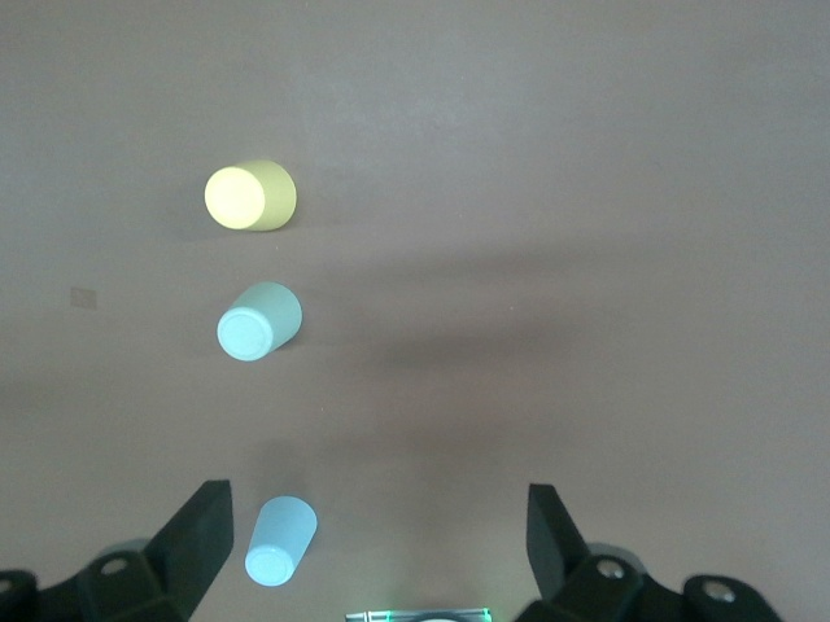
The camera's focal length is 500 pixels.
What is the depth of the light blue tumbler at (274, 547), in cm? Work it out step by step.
Real size ≈ 10.7 cm
Opposite edges: (257, 582), (299, 499)
Apparent size = sqrt((299 - 257)^2 + (582 - 499)^2) = 93 px
Distance from the camera = focal length * real size / apparent size = 500 * 10.7 / 93 = 57.5 cm
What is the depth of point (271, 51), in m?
0.50
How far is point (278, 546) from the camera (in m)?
0.55
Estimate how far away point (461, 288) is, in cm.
56.3
